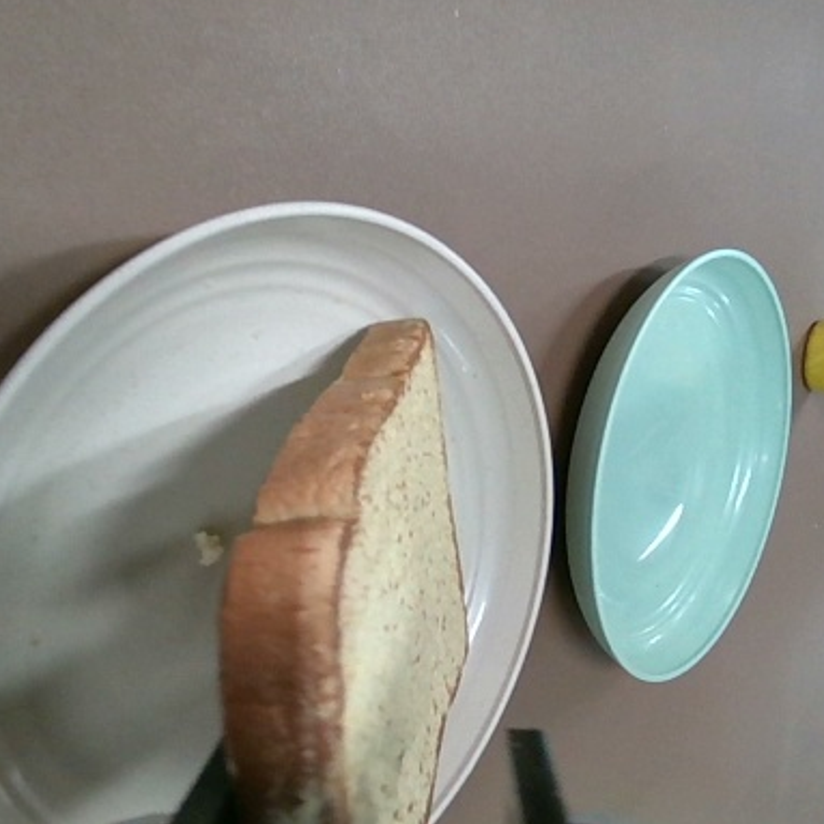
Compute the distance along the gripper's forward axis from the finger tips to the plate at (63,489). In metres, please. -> 0.019 metres.
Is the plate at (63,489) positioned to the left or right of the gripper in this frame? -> Left.
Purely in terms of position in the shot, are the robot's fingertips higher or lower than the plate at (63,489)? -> Lower.
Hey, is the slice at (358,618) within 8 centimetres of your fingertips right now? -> Yep.
